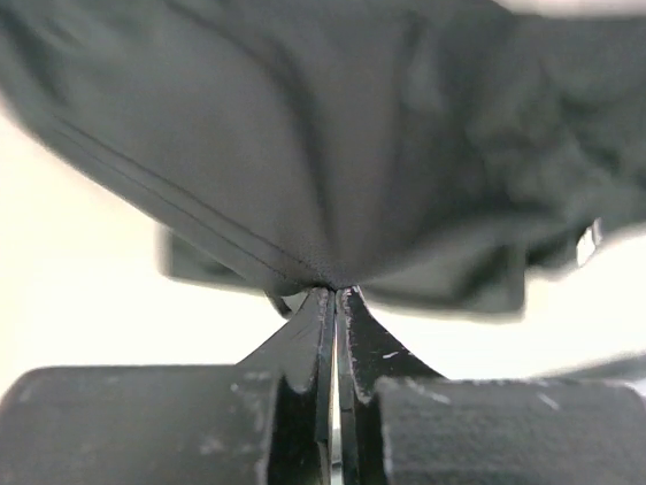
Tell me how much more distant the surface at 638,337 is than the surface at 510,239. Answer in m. roughly 0.066 m
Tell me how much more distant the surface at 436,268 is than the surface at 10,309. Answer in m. roughly 0.071 m
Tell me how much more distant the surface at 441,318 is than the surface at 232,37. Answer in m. roughly 0.077 m
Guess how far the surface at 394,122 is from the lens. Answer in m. roughly 0.339 m
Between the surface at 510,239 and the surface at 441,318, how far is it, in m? roughly 0.090 m
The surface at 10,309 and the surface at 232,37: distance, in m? roughly 0.234 m
